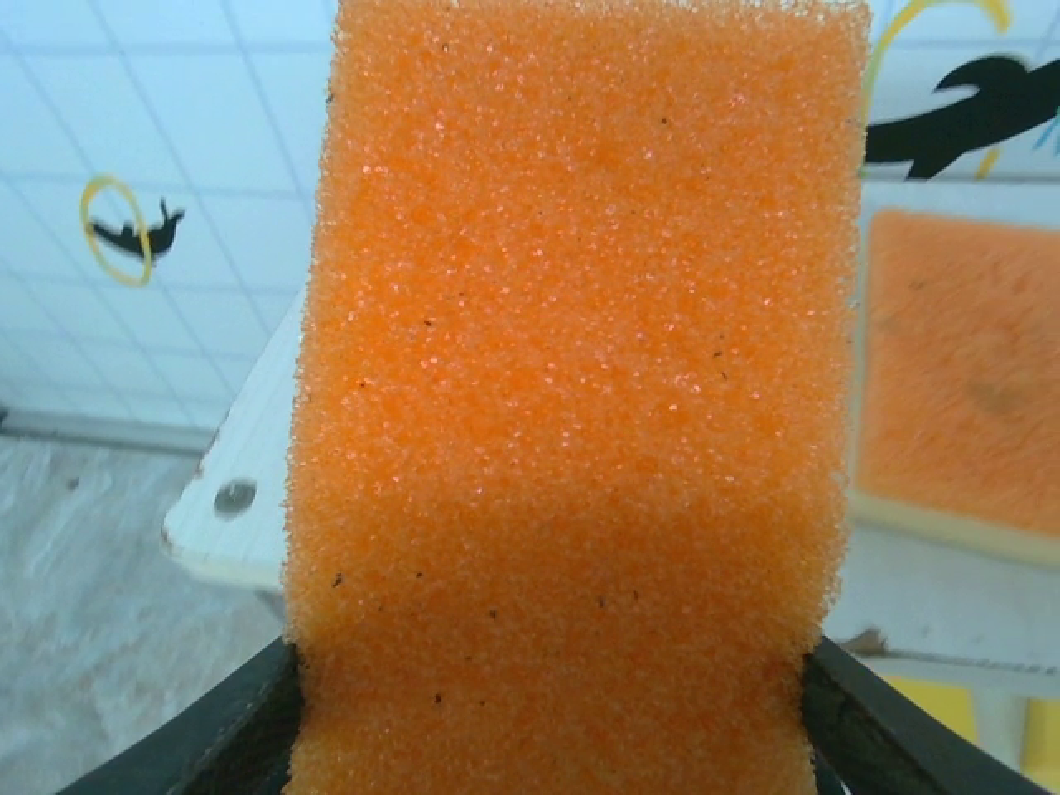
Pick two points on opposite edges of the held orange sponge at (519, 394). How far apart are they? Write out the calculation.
True size ≈ 6.8 cm
Endpoints: (298, 384), (847, 409)
Size in the image = sqrt((847 - 298)^2 + (409 - 384)^2) = 550 px
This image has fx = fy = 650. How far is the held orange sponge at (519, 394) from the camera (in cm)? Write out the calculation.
Depth = focal length * true size / size in the image = 650 * 6.8 / 550 = 8.0 cm
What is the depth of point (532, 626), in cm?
7.7
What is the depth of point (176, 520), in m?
0.186
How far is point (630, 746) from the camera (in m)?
0.075
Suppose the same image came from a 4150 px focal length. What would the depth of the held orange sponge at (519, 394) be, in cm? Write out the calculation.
Depth = focal length * true size / size in the image = 4150 * 6.8 / 550 = 51.3 cm
